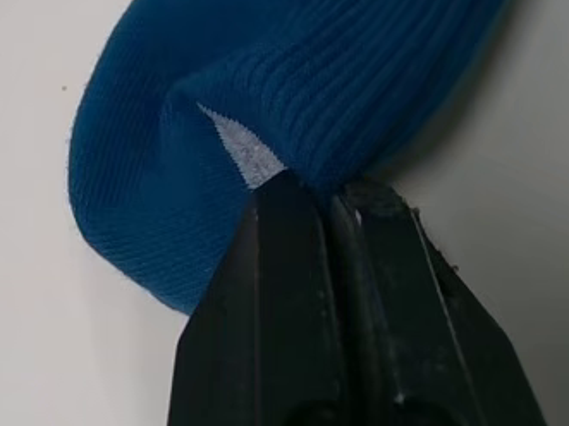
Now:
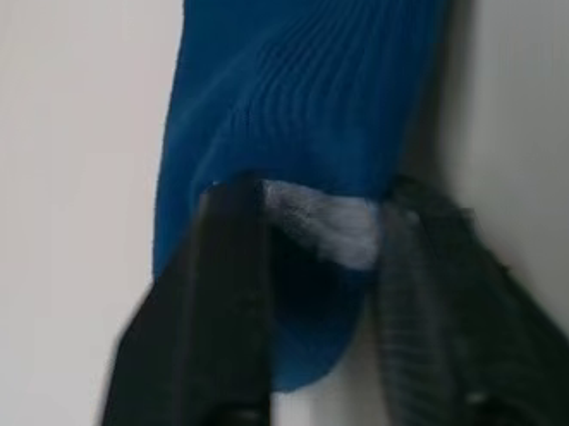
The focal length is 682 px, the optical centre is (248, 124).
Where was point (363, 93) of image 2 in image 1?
moved
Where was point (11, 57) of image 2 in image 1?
out of view
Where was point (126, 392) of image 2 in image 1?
on the gripper
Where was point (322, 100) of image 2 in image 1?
moved
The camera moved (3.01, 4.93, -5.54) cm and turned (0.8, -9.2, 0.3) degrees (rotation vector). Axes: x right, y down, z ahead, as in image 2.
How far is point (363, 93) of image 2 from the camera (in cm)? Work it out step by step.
Same point in image 1: it moved, so can't triangulate
Depth ≈ 9.7 cm
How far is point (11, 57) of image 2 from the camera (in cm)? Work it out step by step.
Same point in image 1: out of view, so can't triangulate
Depth ≈ 24.8 cm
